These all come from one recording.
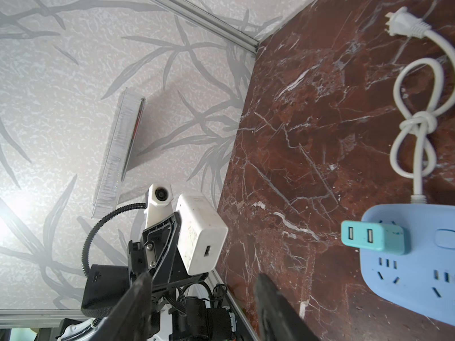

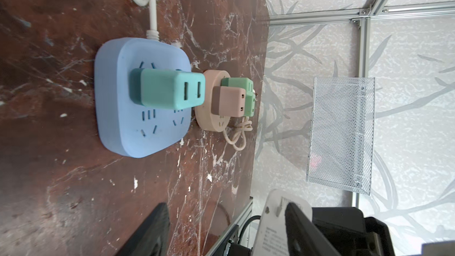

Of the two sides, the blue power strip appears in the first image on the right.
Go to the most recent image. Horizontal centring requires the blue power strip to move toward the right.
